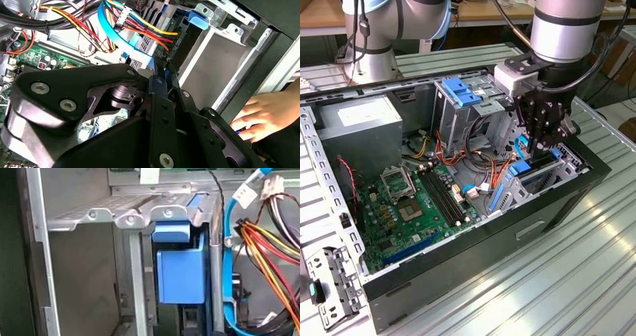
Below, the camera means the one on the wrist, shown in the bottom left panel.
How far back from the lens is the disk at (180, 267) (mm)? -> 163
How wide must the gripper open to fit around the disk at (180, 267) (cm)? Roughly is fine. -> 2
